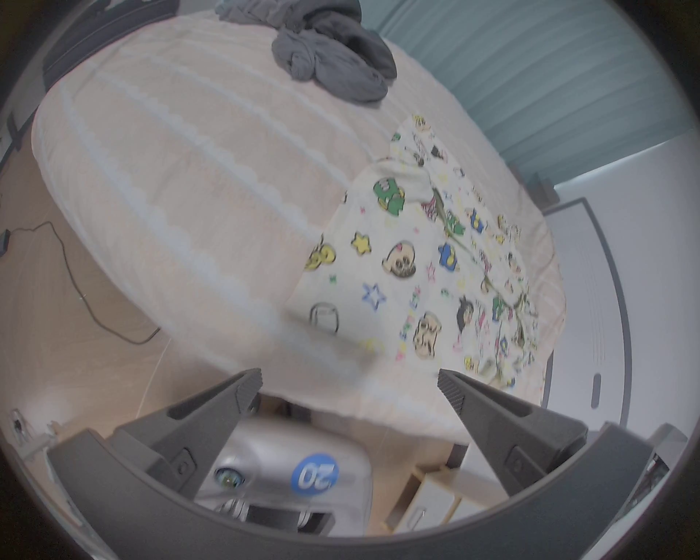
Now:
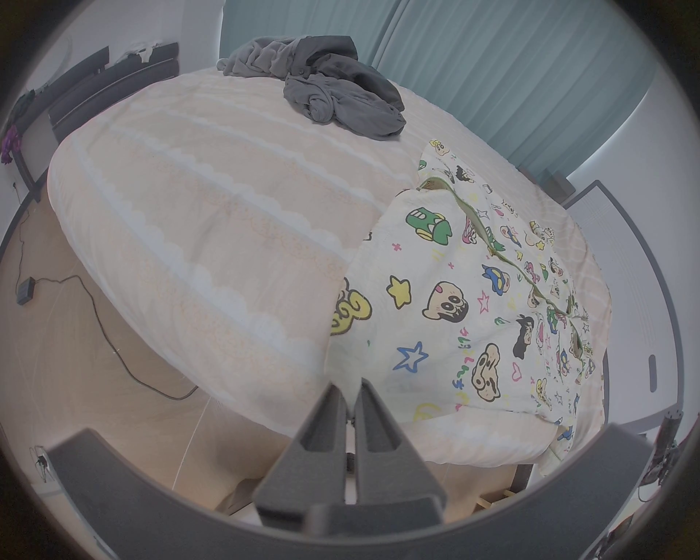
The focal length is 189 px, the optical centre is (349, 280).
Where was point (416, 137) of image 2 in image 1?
[399, 109]
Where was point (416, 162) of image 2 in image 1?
[390, 133]
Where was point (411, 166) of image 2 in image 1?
[382, 136]
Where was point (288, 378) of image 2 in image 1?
[218, 307]
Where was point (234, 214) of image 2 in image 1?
[193, 164]
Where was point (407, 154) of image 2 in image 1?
[379, 123]
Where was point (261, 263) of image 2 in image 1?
[208, 208]
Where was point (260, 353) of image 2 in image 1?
[197, 283]
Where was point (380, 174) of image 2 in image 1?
[343, 138]
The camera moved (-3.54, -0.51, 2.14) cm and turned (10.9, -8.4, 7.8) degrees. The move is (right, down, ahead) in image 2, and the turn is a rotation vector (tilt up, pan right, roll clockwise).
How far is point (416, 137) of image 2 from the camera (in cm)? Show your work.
Match in image 1: (399, 109)
Lens distortion: too large to triangulate
Estimated depth ≈ 33.1 cm
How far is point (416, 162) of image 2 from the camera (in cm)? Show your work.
Match in image 1: (390, 133)
Lens distortion: too large to triangulate
Estimated depth ≈ 26.3 cm
